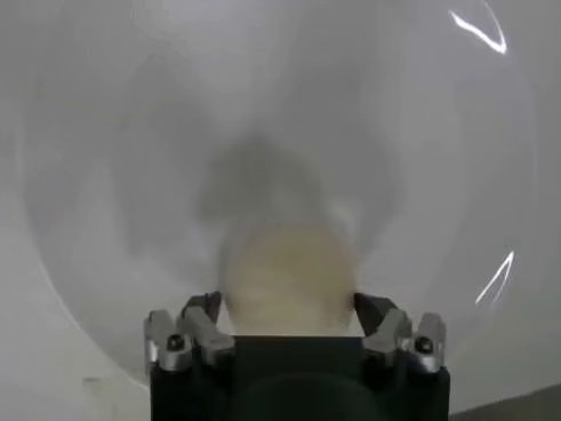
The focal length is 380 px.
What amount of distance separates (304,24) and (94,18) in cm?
12.3

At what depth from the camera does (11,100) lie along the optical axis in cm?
21.7

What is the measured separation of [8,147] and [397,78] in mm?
245

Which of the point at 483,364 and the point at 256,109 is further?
the point at 483,364

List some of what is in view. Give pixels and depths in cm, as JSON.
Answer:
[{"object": "bun", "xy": [288, 269], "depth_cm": 24.5}, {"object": "plate", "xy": [106, 172], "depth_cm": 21.6}]

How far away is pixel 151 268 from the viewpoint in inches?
8.86

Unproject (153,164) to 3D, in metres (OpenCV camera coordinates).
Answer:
(-0.076, -0.028, 0.225)

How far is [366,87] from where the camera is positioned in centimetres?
25.1

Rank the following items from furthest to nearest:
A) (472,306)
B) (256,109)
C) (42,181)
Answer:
(472,306) > (256,109) > (42,181)

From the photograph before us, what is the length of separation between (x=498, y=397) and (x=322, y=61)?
0.888 ft

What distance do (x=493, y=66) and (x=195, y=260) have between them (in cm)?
23.6

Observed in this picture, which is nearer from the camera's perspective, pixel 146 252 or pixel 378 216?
pixel 146 252

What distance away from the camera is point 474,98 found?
0.263 meters

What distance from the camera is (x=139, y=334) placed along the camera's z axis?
0.733 ft

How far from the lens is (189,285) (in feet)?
0.755

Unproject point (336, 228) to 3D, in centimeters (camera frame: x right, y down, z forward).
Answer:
(3.6, 1.2, 25.0)

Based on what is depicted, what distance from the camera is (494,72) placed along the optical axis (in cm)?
26.2

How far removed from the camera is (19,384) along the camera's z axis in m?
0.218
